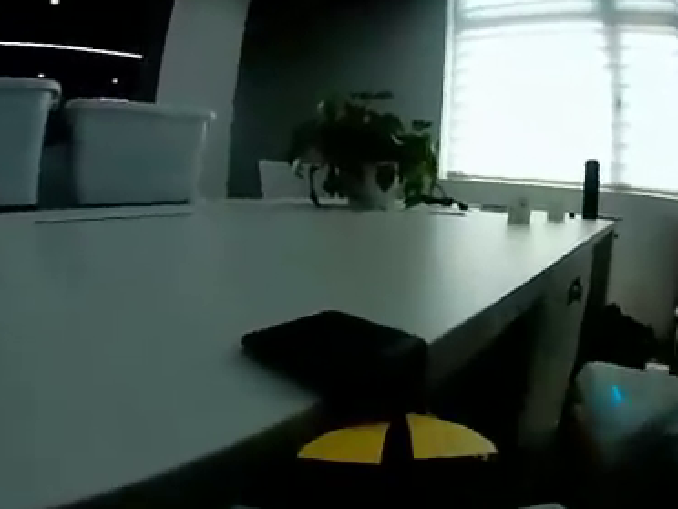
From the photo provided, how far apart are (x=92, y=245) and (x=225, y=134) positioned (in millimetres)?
2959

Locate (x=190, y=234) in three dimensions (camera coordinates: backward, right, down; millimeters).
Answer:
(-449, -184, -22)

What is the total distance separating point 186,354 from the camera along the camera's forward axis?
0.137m

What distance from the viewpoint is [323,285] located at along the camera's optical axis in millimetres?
247

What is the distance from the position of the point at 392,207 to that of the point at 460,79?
1.871m

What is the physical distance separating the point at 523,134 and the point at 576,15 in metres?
0.917

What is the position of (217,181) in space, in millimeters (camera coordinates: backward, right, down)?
(-3071, -1025, -589)

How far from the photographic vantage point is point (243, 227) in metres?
0.536

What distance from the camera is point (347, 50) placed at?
3007 mm

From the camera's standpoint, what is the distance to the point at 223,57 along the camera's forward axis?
286.7 centimetres

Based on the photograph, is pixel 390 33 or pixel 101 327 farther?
pixel 390 33

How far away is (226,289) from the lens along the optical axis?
230mm

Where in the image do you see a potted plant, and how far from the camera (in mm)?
[358,152], 966 mm

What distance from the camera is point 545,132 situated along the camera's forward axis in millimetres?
2020

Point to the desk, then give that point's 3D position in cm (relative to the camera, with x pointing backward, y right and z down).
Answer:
(75, 332), at (-14.0, -11.9, 3.6)

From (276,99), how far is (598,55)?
9.749 ft

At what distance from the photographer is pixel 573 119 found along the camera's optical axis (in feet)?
6.205

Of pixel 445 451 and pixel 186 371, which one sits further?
pixel 186 371

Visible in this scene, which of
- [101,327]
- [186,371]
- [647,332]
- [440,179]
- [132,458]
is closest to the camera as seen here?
[132,458]
